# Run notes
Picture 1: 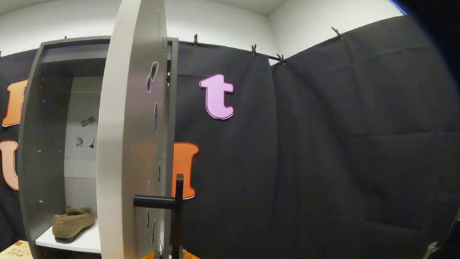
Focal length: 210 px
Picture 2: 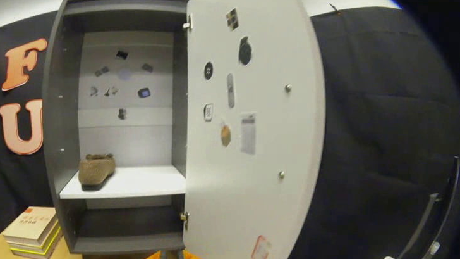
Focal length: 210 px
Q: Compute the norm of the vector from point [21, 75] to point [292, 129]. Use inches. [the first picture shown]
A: It's about 65.5 inches.
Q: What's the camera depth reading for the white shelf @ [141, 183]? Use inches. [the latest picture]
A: About 20.2 inches from the camera.
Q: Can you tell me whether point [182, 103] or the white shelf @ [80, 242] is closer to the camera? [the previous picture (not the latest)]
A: The white shelf @ [80, 242], it seems.
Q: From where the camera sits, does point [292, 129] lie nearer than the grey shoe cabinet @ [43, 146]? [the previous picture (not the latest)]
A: No.
